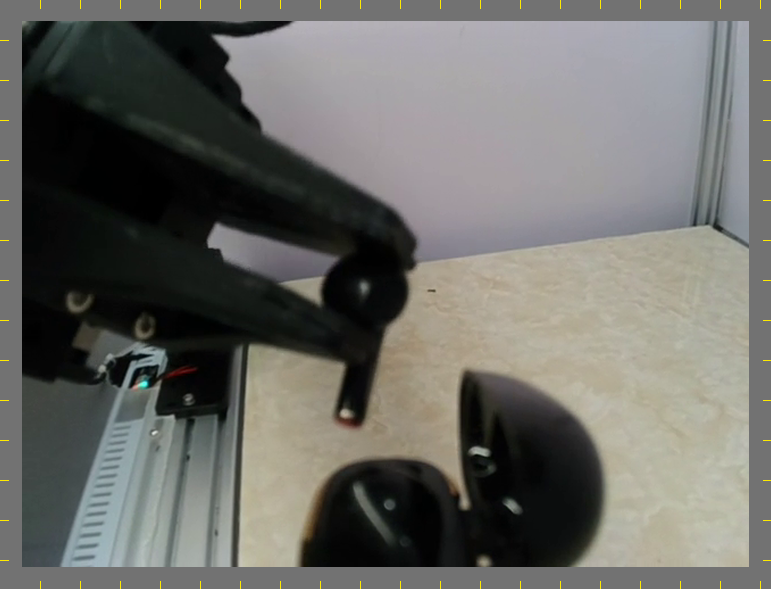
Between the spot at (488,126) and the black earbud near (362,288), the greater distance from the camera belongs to the spot at (488,126).
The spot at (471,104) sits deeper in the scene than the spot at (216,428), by 25.6 centimeters.
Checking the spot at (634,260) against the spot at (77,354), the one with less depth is the spot at (77,354).
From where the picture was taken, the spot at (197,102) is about 10.0 centimeters away.
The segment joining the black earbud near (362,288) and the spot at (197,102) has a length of 4.5 centimeters.
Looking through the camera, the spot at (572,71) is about 75.8 centimeters away.
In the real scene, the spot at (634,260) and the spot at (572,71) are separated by 27.6 centimeters, point to point.
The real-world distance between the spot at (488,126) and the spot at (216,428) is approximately 53.4 centimeters.
